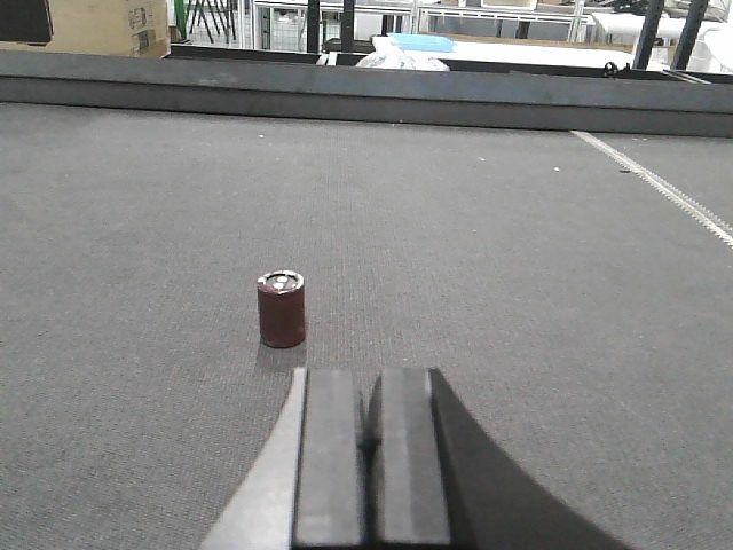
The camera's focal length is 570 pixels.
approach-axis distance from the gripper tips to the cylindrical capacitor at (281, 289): 22.9 centimeters
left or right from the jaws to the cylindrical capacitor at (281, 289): Left
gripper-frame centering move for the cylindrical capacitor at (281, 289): Left 5.1 centimeters, down 7.9 centimeters
